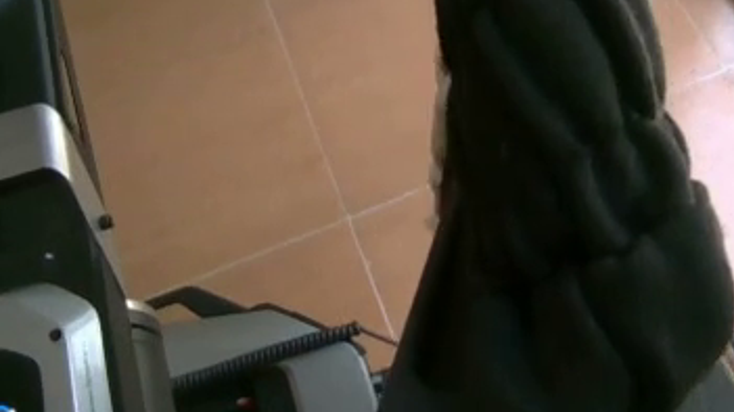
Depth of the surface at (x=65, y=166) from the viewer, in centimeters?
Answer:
46.3 centimeters, roughly.
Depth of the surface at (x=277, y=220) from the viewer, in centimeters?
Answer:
132.2 centimeters, roughly.
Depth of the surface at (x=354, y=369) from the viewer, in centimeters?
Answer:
92.6 centimeters, roughly.
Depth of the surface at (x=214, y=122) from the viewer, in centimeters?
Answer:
144.4 centimeters, roughly.
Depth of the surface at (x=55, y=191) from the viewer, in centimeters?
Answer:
45.8 centimeters, roughly.
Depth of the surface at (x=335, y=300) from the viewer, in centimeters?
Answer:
123.7 centimeters, roughly.
